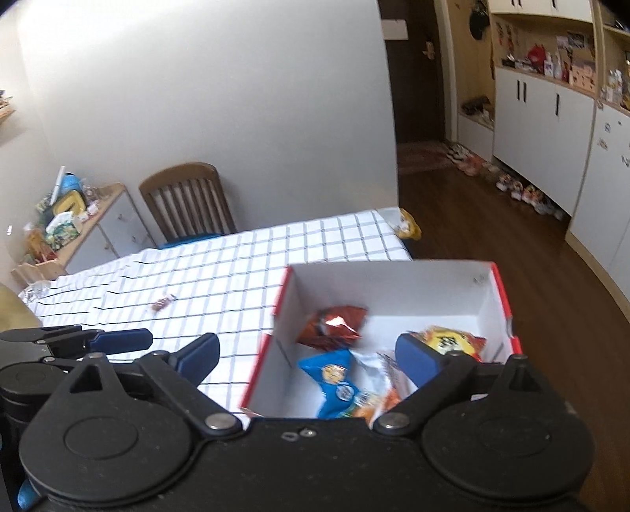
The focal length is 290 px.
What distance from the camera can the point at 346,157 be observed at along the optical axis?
47.49 inches

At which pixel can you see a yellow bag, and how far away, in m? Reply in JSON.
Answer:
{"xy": [408, 227], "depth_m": 1.258}

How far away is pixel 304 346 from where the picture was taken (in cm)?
40.3

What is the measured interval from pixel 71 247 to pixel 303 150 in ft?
3.33

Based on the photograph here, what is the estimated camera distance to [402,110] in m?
2.43

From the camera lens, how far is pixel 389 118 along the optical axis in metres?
1.10

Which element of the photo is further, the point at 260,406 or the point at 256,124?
the point at 256,124

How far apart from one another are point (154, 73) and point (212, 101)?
290mm

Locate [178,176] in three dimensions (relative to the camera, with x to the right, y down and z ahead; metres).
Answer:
(-0.561, -0.392, 1.130)

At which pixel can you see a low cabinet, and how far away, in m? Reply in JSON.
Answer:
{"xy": [95, 251], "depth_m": 0.911}

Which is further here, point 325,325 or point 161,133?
point 161,133

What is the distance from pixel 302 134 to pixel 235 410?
3.524 ft

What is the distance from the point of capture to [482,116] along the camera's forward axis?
6.494ft

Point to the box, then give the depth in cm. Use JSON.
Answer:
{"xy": [394, 288], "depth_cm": 37.8}

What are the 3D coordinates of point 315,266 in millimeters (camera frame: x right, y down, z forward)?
(8, -2, 378)

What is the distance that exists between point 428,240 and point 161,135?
1516 millimetres

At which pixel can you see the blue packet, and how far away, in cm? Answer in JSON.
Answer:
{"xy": [333, 378], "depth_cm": 31.6}

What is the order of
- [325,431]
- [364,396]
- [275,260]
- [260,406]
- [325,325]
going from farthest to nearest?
[275,260] → [325,325] → [364,396] → [260,406] → [325,431]

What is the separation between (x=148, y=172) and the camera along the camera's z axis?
3.753 feet

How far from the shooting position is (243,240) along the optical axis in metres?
0.64

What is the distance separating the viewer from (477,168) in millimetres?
2072
